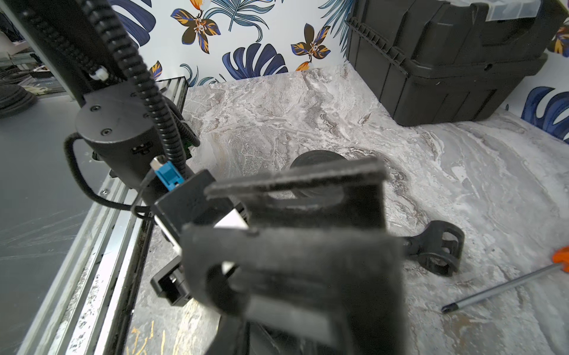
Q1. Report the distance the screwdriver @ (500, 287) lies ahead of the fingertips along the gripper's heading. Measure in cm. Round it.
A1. 8

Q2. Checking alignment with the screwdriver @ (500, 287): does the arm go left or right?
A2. right

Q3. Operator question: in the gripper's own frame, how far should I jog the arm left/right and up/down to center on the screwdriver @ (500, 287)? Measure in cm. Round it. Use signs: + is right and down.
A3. 24, 11

